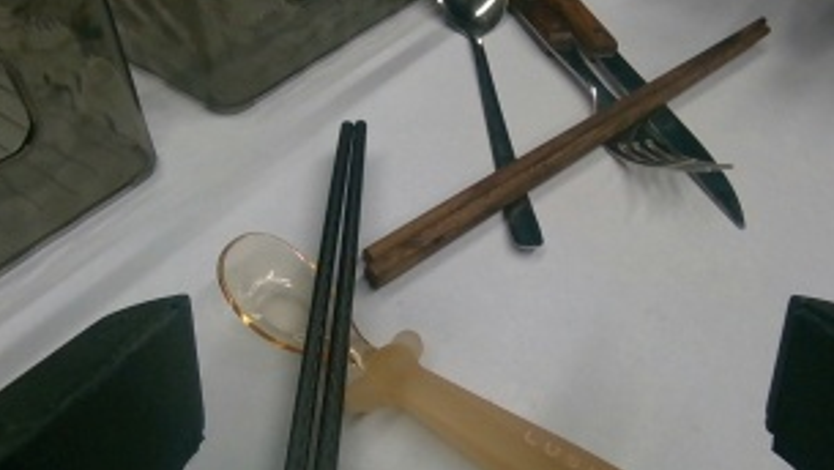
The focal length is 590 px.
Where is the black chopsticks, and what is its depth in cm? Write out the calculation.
Position in the image: (321, 359)
Endpoints: (300, 360), (346, 366)
Size in the image = √((346 − 300)² + (366 − 360)²) = 46 px
Real size ≈ 1.2 cm
Distance = focal length × real size / size in the image = 590 × 1.2 / 46 = 15.4 cm
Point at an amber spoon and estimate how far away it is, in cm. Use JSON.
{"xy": [452, 422], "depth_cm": 14.2}
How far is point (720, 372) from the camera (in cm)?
17.2
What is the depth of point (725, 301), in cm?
18.9
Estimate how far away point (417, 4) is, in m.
0.29
